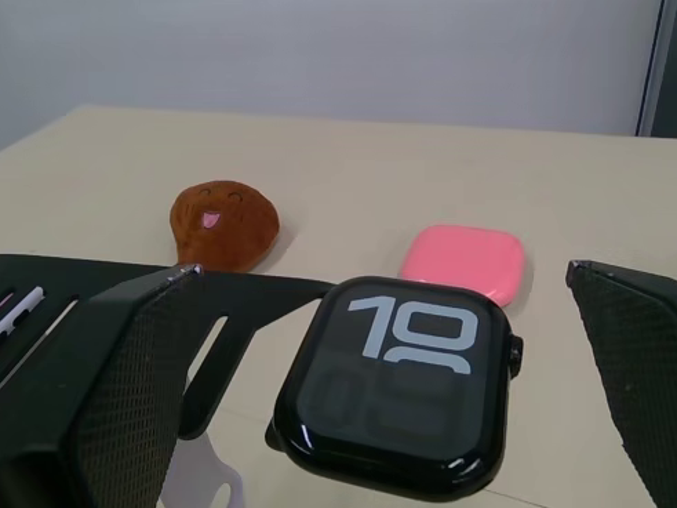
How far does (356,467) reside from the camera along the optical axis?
0.279 ft

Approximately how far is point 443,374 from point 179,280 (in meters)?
0.05

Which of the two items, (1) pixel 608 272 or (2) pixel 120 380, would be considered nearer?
(2) pixel 120 380

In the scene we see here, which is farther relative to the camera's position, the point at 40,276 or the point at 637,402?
the point at 40,276

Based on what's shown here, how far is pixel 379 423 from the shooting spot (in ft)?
0.29

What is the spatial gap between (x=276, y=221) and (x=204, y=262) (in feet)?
0.22

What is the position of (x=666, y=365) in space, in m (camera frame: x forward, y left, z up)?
(0.075, -0.045, -0.015)

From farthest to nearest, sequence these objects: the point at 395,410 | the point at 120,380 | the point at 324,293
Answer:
the point at 324,293 > the point at 395,410 > the point at 120,380

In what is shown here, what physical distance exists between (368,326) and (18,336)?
0.259ft

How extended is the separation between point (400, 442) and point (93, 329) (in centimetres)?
4.8

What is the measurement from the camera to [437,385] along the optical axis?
9.3 cm

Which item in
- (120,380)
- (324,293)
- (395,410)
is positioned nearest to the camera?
(120,380)

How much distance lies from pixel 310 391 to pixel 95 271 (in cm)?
6.6

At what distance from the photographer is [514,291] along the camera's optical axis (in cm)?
34.6

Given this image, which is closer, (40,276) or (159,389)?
(159,389)

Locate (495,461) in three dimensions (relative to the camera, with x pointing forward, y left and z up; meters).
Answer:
(0.083, -0.024, -0.031)

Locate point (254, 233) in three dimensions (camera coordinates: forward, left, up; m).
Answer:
(0.410, 0.064, 0.015)

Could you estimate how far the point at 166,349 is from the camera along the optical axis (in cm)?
8.2

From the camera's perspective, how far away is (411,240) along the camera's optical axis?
1.392 ft

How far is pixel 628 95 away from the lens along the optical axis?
731mm

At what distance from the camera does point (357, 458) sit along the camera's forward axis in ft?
0.28

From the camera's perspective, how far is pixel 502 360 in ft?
0.32
